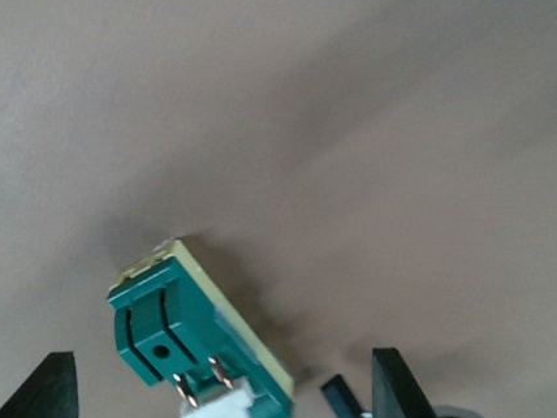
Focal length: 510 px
- is the point at x=365, y=400 more distant from the lens than the switch at pixel x=198, y=349
Answer yes or no.
- Yes.
- Is the point at x=340, y=378 further back in the scene than the point at x=482, y=87? Answer yes or no.
- Yes.
- How much farther into the scene does the point at x=4, y=123 lie than the point at x=378, y=378? (Unit: centimetres) Roughly is fine. Don't use digits.
- Ten centimetres.
- depth from camera for the point at x=470, y=229
(Unit: centimetres) Roughly is fine. Don't use digits.
- Twenty-seven centimetres.
